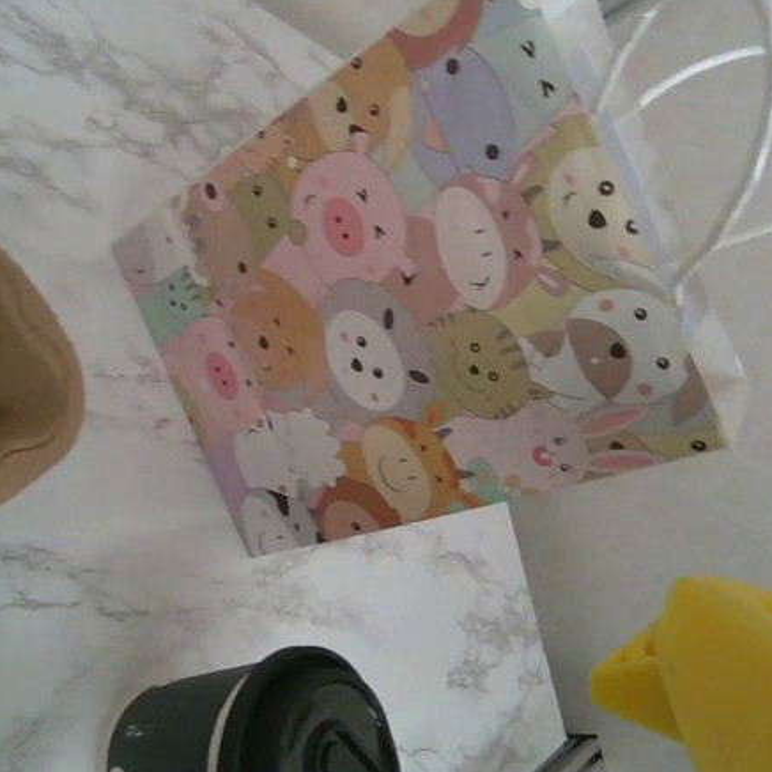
Is the end effector offset to the right relative to the black lid seen at (264, 748)? (yes/no) yes
With the black lid seen at (264, 748) as the reference, is the animal-print paper bag seen at (432, 323) to its left or right in the image? right
in the photo, does the black lid seen at (264, 748) have to go down or up to get to the animal-print paper bag seen at (432, 323)? up
